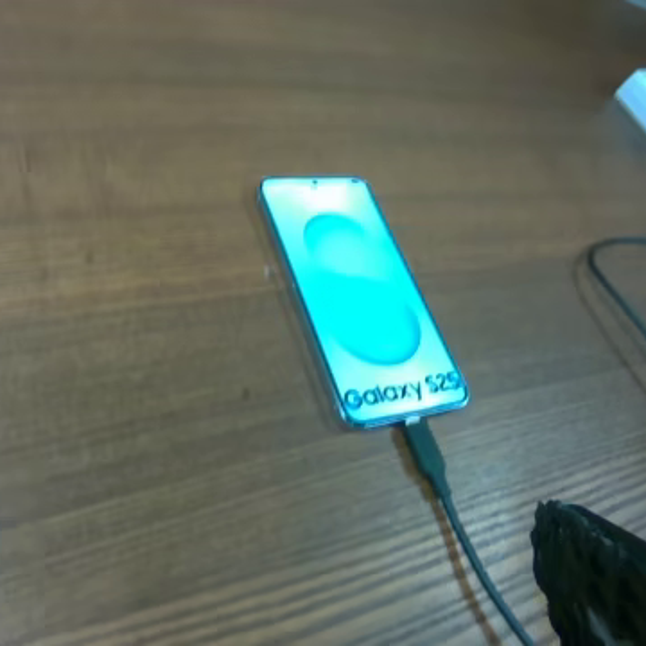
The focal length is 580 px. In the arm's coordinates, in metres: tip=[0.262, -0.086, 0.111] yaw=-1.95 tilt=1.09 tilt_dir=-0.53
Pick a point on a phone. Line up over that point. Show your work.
Phone: at (392, 368)
Spot straight below the gripper: (163, 632)
Gap right in the image ≈ 0.094 m
Gap up in the image ≈ 0.116 m
Image right, in the arm's axes = (cos(yaw), sin(yaw)) = (cos(-1.95), sin(-1.95)) = (-0.370, -0.929)
Image up, in the arm's axes = (-sin(yaw), cos(yaw)) = (0.929, -0.370)
Move = gap right * image right + gap up * image up = 0.094 * (-0.370, -0.929) + 0.116 * (0.929, -0.370) = (0.073, -0.130) m
New position = tip + move = (0.262, -0.086) + (0.073, -0.130) = (0.335, -0.216) m
Length of the move = sqrt(0.073^2 + (-0.130)^2) = 0.149 m
Already lined up (within 0.02 m)? 0.149 >= 0.02, so no
